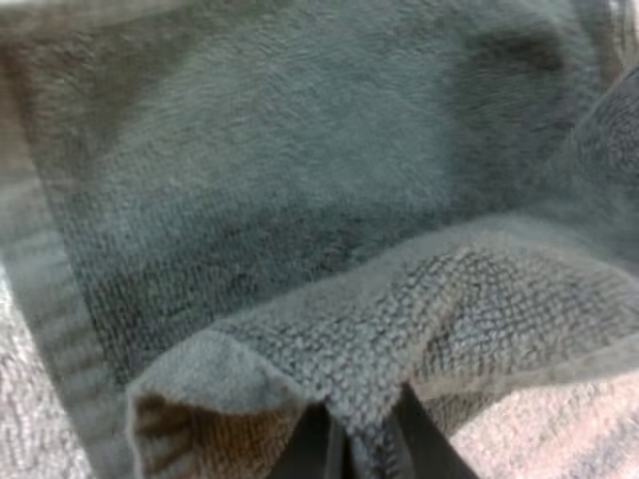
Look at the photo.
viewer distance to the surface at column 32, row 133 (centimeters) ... 15.3
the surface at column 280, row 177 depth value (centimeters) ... 17.9
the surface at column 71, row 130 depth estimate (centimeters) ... 15.7
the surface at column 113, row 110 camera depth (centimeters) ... 16.2
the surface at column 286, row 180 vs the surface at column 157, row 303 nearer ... surface at column 157, row 303
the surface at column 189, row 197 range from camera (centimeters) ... 16.5
